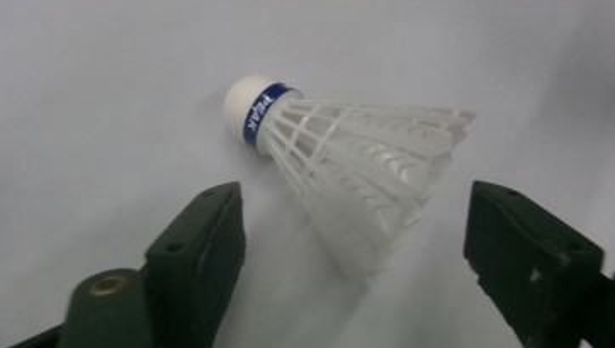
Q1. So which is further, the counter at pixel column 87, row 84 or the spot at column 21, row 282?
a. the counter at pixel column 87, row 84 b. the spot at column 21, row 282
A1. a.

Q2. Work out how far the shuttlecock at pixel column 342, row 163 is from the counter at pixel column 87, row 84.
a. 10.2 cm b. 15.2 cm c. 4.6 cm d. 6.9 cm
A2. a.

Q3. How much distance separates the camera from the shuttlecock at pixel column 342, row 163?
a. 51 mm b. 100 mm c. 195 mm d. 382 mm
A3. b.

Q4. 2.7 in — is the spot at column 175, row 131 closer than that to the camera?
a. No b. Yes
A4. a.

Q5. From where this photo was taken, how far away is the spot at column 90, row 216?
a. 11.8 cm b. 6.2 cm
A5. a.

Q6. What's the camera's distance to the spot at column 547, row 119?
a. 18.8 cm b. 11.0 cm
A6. a.

